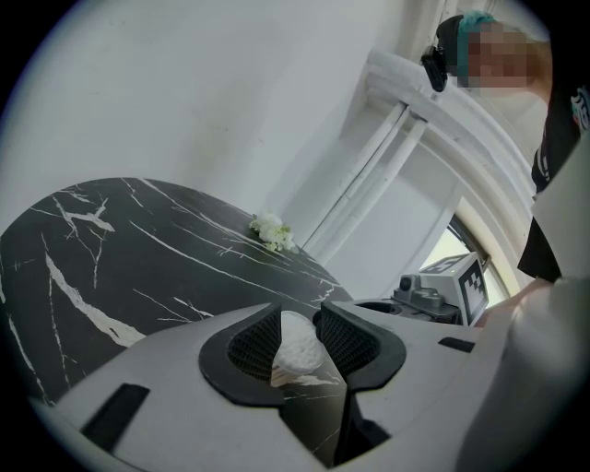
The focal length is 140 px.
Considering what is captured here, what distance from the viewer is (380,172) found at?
0.752m

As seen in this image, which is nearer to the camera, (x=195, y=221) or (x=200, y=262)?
(x=200, y=262)

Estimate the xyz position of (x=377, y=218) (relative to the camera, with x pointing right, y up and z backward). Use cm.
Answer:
(57.1, 12.2, -90.2)

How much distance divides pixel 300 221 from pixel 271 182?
37.9 centimetres

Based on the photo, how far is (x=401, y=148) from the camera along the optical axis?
68.7 cm

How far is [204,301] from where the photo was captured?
0.145m

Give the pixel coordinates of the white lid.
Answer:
[297, 348]

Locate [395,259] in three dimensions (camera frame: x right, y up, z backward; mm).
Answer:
(726, -178, -889)

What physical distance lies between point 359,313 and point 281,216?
101.7cm

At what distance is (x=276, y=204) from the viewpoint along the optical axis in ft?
2.957

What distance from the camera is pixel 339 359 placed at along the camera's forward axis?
7.3 centimetres

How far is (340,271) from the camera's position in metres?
0.975

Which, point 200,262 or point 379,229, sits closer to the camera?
point 200,262

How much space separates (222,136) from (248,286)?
453mm

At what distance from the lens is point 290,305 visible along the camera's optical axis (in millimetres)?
249

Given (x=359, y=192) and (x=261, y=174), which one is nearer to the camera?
(x=261, y=174)

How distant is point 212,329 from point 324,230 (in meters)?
0.812

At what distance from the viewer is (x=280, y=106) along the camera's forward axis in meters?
0.429
